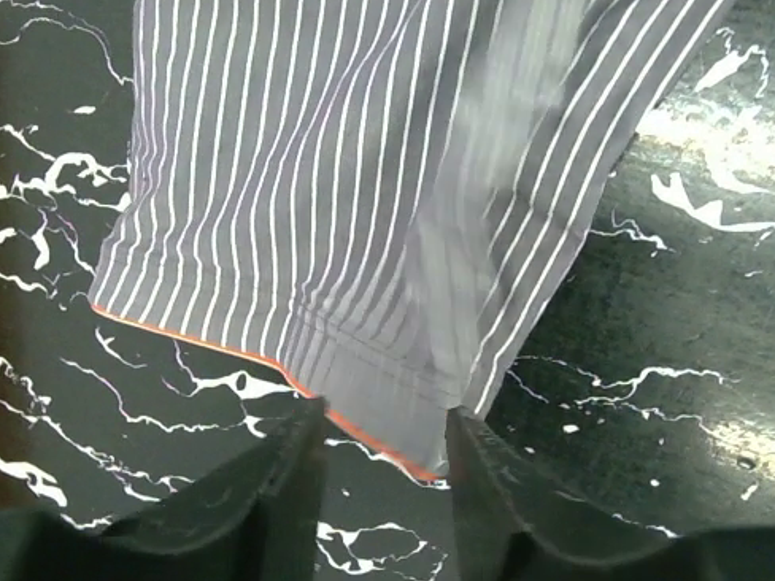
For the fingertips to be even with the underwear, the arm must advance 0.081 metres.
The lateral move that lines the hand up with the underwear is 0.004 metres left.
